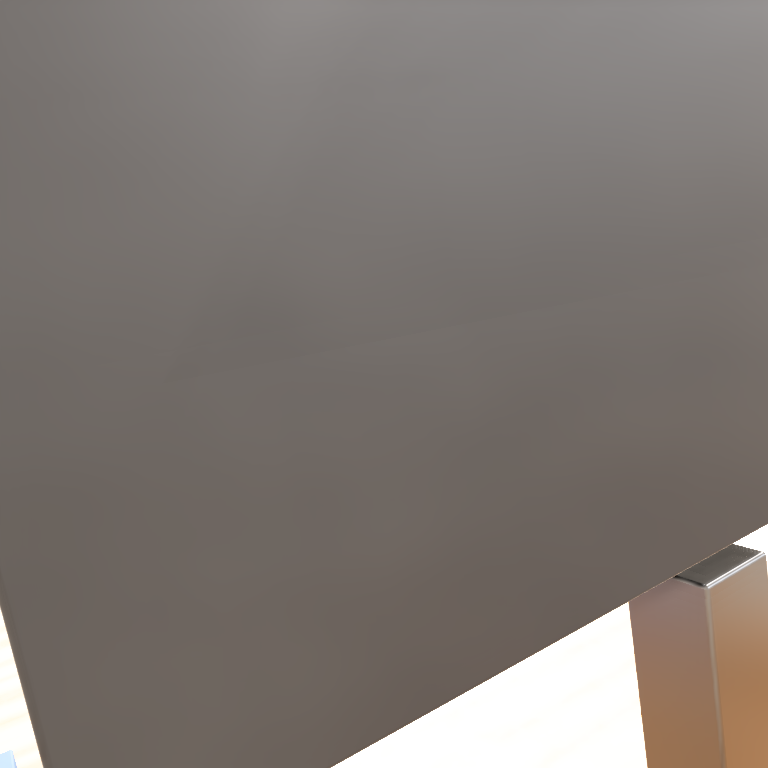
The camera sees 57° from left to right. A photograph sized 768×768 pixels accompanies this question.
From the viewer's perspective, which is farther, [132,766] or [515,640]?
[515,640]

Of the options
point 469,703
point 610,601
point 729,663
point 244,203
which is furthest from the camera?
point 469,703

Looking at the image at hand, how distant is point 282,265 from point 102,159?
0.04m

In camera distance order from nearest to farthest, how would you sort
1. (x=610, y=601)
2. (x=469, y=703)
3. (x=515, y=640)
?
(x=515, y=640), (x=610, y=601), (x=469, y=703)

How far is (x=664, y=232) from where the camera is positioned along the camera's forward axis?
0.24 m

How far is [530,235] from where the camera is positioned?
0.688 ft

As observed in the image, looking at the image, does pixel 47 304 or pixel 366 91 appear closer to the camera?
pixel 47 304

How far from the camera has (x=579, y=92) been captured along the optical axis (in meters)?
0.22

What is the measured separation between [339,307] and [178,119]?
0.06 meters

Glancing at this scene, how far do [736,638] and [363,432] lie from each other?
0.626 feet

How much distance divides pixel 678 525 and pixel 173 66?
8.55 inches

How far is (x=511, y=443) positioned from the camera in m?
0.21

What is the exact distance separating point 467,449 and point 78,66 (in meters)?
0.13

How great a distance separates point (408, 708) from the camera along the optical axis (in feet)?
0.64

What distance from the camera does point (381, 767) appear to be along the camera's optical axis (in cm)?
51.7

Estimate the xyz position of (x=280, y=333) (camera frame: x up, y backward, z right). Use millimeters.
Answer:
(12, -170, -25)

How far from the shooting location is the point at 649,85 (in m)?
0.23

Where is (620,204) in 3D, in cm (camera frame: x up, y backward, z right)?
(5.8, -22.9, 7.7)

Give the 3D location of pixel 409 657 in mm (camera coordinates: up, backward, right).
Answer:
(-76, -195, 7)

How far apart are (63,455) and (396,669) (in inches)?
4.14

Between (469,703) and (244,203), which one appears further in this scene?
(469,703)

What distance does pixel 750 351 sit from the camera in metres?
0.27

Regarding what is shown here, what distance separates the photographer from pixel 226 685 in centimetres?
16.8
